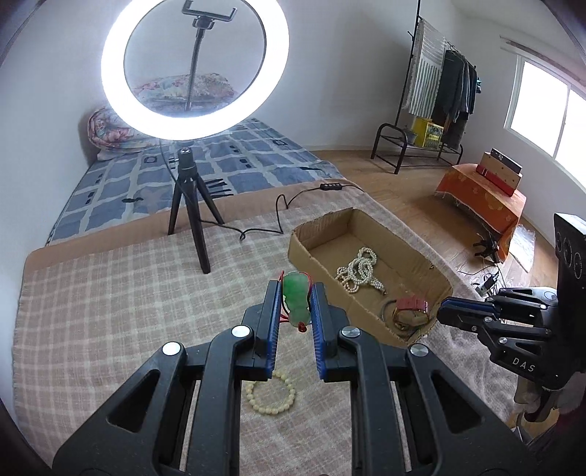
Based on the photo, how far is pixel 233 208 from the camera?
508mm

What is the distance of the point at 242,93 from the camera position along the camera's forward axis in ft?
0.873

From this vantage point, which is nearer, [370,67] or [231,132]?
[231,132]

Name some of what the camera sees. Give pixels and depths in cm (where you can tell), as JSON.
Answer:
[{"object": "checked pink-and-cream blanket", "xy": [110, 293], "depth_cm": 27.7}, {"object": "thin red cord", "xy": [311, 283]}]

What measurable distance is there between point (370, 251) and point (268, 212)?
23.8 centimetres

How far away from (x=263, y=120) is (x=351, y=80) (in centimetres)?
85.6

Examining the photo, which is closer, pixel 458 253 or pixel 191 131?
pixel 191 131

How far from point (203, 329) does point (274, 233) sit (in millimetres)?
238

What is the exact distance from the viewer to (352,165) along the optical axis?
1.736 metres

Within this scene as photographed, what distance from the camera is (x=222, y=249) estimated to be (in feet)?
1.320

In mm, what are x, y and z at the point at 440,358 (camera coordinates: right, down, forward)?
(234, 204, 261)

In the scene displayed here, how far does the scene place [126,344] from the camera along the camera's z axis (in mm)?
224

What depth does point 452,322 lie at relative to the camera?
13.9cm

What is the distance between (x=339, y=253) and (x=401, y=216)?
0.966 metres

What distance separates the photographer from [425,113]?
1668 millimetres

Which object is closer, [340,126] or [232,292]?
[232,292]

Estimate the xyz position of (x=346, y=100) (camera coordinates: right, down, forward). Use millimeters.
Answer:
(458, -1137, 1699)

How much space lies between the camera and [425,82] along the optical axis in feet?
4.650
